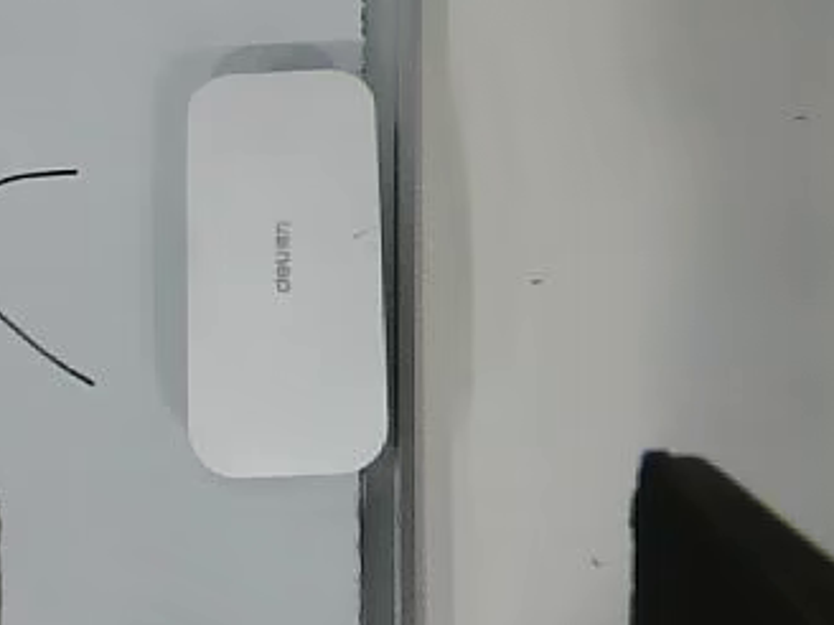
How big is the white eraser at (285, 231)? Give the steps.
True size ~ 13.3 cm
Endpoints: (284, 72), (289, 473)
Size in the image = sqrt((289 - 284)**2 + (473 - 72)**2) = 401 px
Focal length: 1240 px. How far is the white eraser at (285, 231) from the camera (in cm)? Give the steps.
Distance = focal length * true size / size in the image = 1240 * 13.3 / 401 = 41.1 cm
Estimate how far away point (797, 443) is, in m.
0.407
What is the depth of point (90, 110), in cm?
43.5
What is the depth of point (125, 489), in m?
0.408
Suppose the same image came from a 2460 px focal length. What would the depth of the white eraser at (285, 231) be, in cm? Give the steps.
Distance = focal length * true size / size in the image = 2460 * 13.3 / 401 = 81.6 cm
